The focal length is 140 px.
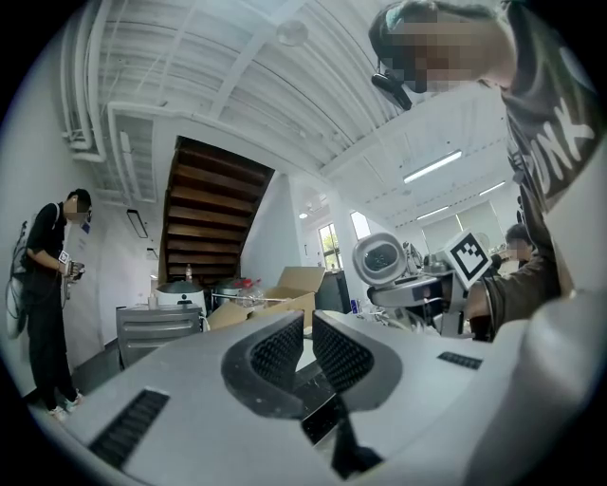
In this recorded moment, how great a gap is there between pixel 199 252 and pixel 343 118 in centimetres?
296.1

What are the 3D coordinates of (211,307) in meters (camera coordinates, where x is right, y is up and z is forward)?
(-1.333, -0.915, 1.701)

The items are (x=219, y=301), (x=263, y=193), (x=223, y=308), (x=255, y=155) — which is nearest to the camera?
(x=223, y=308)

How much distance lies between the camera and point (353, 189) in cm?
288.7

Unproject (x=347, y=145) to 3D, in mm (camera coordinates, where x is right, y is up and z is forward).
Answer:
(611, 1413, 1819)

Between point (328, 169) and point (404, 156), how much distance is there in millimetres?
1446

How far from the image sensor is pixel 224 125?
1.041m

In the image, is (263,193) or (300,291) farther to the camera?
(263,193)

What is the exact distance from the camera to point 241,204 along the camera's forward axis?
2017mm

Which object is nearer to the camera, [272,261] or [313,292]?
[313,292]

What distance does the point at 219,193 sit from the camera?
178.1 cm

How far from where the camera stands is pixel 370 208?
151.58 inches

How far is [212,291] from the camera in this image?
68.77 inches

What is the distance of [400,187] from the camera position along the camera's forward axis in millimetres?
3018

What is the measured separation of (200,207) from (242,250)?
103.8 centimetres

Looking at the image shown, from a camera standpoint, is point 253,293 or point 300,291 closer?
point 253,293

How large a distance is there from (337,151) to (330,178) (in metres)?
0.505

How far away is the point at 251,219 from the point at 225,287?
1113 millimetres

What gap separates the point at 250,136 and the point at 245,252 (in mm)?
1996

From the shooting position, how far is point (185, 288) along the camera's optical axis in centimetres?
122.4

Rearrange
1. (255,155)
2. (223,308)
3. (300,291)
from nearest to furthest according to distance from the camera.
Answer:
(223,308) → (300,291) → (255,155)

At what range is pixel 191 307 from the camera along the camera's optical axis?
72.2 cm

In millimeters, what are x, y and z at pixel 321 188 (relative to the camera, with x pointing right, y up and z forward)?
(257, 907, 2315)
